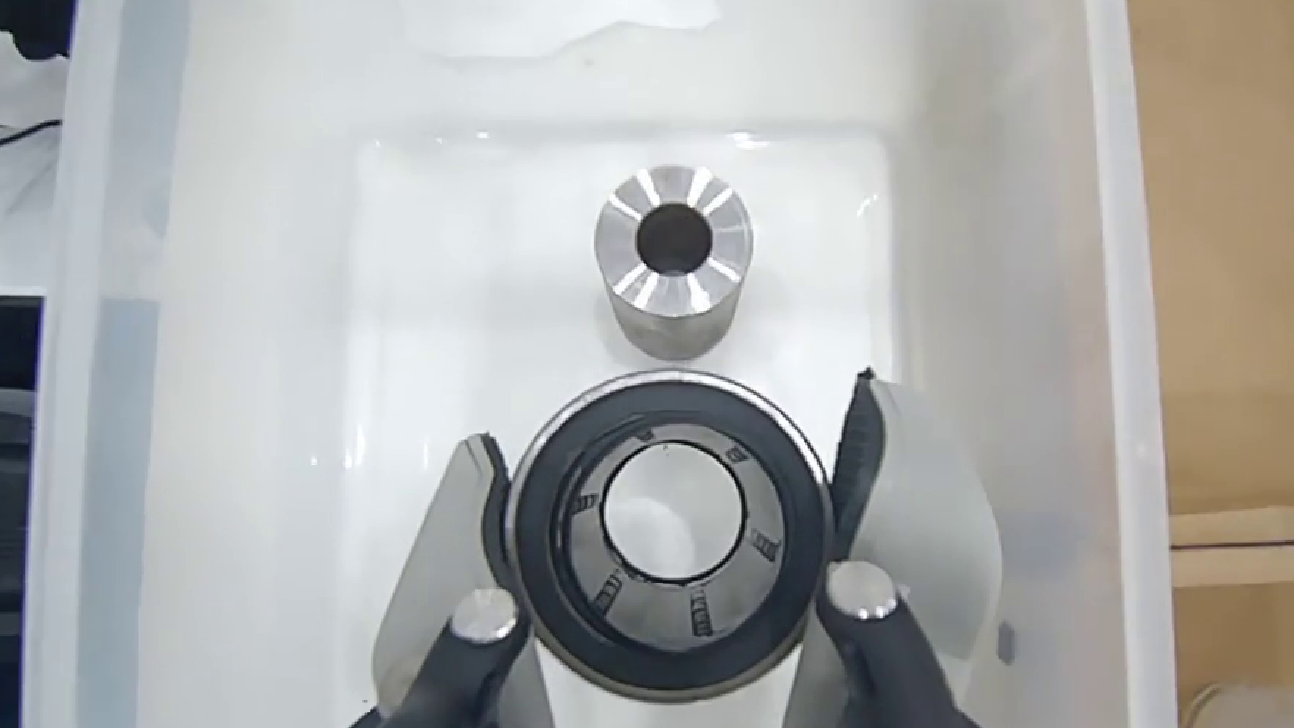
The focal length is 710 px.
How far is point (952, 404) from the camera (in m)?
0.189
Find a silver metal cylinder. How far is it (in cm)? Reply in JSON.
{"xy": [672, 241], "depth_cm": 17.0}
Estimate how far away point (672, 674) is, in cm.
10.8
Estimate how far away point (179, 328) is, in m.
0.155
